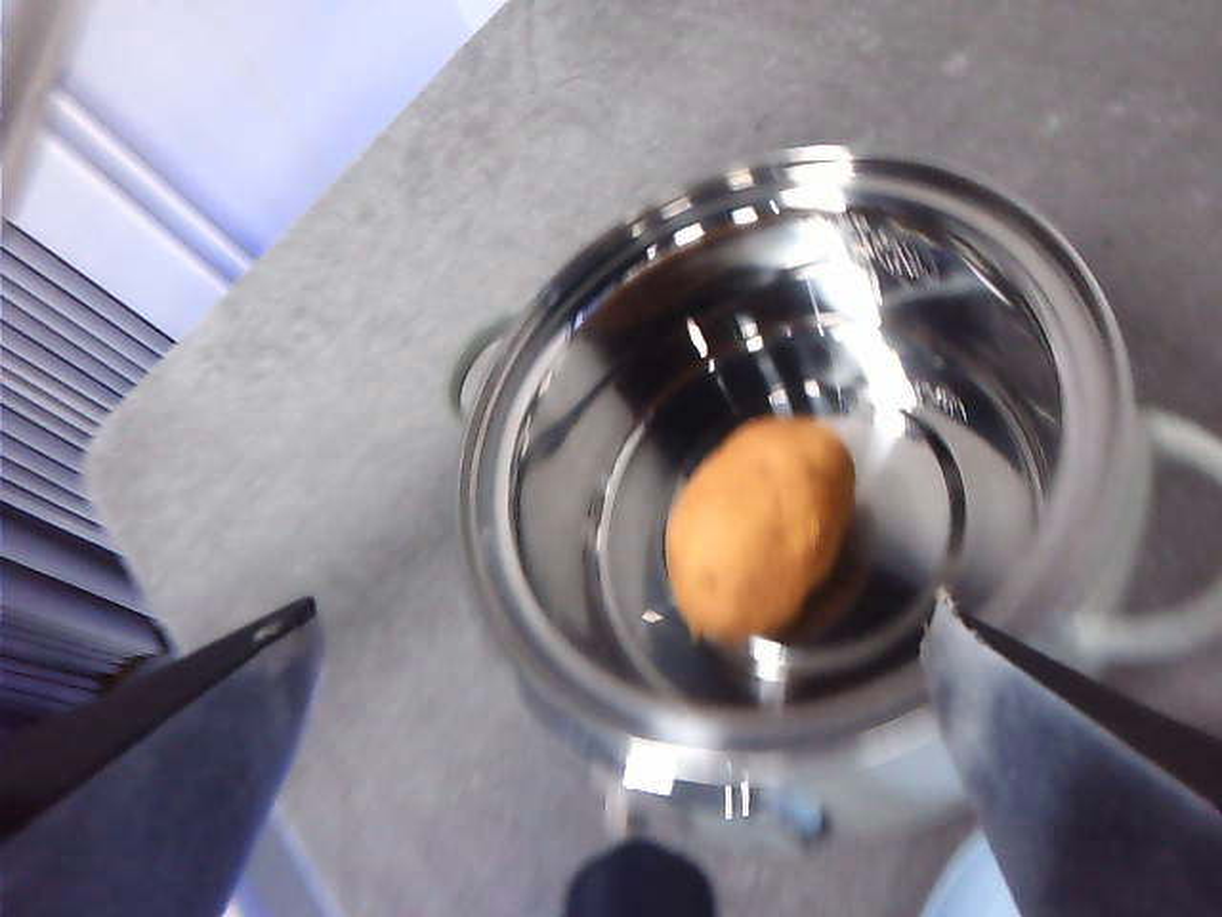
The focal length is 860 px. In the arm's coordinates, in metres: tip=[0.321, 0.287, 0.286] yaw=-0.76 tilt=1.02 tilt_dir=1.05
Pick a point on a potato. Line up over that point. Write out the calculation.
Potato: pixel (758, 526)
Where the gripper would land: (857, 885)
Gap right in the image ≈ -0.007 m
Gap up in the image ≈ 0.104 m
Image right, in the arm's axes = (cos(yaw), sin(yaw)) = (cos(-0.76), sin(-0.76)) = (0.725, -0.689)
Image up, in the arm's axes = (-sin(yaw), cos(yaw)) = (0.689, 0.725)
Move = gap right * image right + gap up * image up = -0.007 * (0.725, -0.689) + 0.104 * (0.689, 0.725) = (0.067, 0.080) m
Target = tip + move = (0.321, 0.287) + (0.067, 0.080) = (0.388, 0.367) m
Length of the move = sqrt(0.067^2 + 0.080^2) = 0.104 m
Lined up before moving (within 0.02 m)? 0.104 >= 0.02, so no
